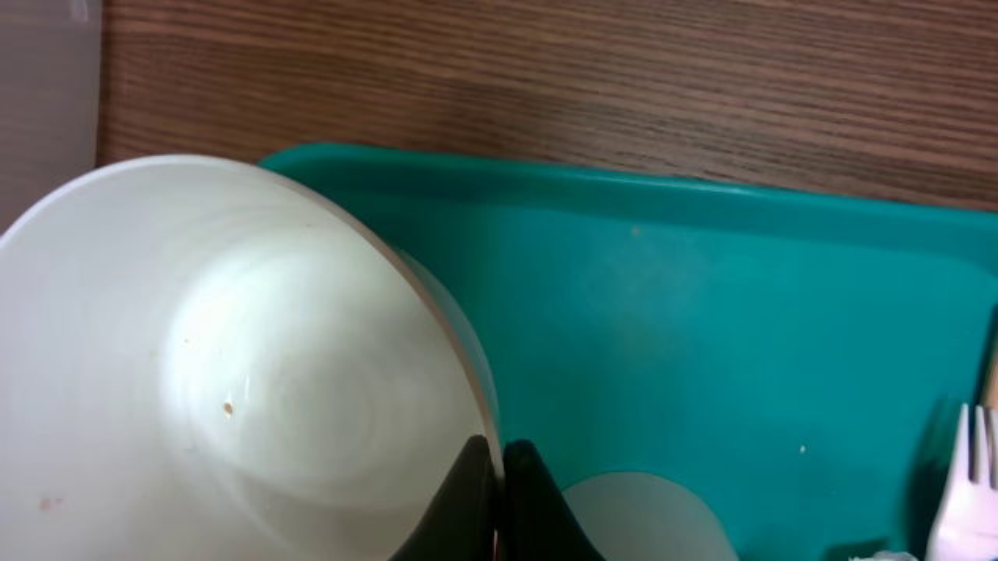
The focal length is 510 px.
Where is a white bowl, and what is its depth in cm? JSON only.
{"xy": [244, 407], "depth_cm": 12.7}
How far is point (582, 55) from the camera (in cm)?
17.9
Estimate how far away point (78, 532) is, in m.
0.112
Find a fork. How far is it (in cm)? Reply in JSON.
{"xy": [964, 529], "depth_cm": 16.3}
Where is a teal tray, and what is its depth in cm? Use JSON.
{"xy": [733, 328], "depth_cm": 17.8}
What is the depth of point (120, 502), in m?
0.117
